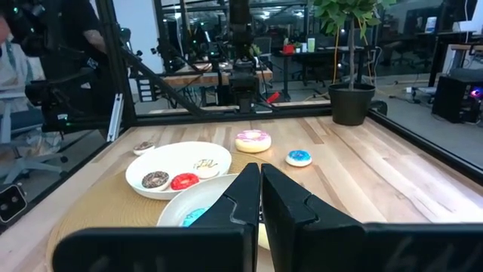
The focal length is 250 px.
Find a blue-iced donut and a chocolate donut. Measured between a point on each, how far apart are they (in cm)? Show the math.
Blue-iced donut: at (299, 158), depth ≈ 47.8 cm
Chocolate donut: at (155, 180), depth ≈ 42.1 cm
Difference across the image ≈ 26.2 cm
Depth difference = 47.8 − 42.1 = 5.7 cm
Total distance = √(difference across the image² + depth difference²) = √(26.2² + 5.7²) = 26.8 cm
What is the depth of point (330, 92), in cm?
67.9
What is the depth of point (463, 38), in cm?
376.2
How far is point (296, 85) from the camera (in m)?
4.45
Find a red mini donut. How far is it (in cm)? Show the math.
Pixel: (185, 180)
Opposite edges: (171, 185), (197, 176)
Size in pixels = √((197 − 171)² + (185 − 176)²) = 28 px
True size ≈ 4.5 cm
Distance = focal length × true size ÷ size in pixels = 250 × 4.5 ÷ 28 = 40.2 cm
